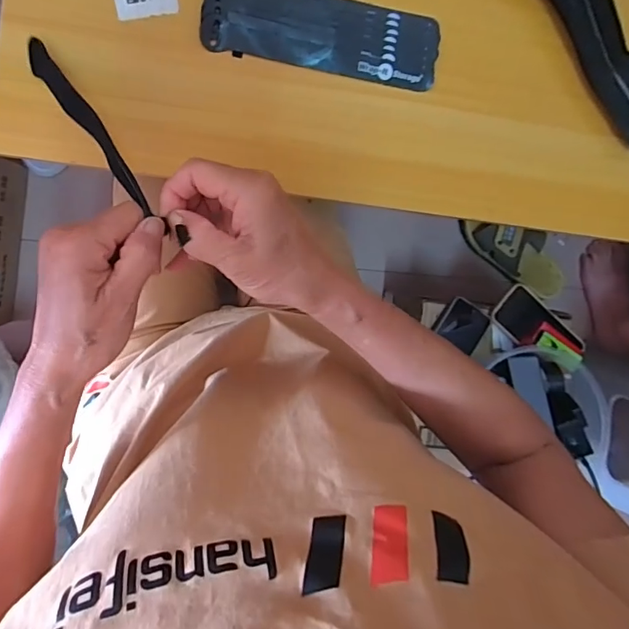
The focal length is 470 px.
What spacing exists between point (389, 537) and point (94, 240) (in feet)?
0.65

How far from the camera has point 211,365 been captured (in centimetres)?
37.0

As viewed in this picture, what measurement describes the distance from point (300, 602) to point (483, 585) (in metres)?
0.08

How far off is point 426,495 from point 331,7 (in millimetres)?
363

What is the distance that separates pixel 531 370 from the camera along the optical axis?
77.7 cm

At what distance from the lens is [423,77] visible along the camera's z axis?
1.272 ft

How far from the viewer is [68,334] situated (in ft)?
0.77

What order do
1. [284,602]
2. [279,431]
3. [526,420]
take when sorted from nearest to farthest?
[284,602] → [279,431] → [526,420]

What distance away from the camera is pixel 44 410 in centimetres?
24.8

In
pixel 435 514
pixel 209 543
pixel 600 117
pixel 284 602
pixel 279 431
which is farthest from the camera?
pixel 600 117

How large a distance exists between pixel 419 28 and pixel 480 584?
1.280 feet

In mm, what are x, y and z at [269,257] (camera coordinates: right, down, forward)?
(-26, -33, 254)

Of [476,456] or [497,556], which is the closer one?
[497,556]

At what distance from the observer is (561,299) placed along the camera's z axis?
109.5 centimetres

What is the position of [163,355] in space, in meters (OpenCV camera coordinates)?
(-0.136, 0.034, 0.410)

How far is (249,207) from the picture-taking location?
0.802ft

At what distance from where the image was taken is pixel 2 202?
0.68m

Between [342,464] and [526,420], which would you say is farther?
[526,420]

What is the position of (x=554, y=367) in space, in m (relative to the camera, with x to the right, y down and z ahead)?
(0.359, 0.072, 0.775)

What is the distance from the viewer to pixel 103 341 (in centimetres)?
24.6

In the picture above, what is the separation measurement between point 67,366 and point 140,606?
114 millimetres

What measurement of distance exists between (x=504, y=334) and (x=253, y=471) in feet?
2.18

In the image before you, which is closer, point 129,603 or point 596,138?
point 129,603
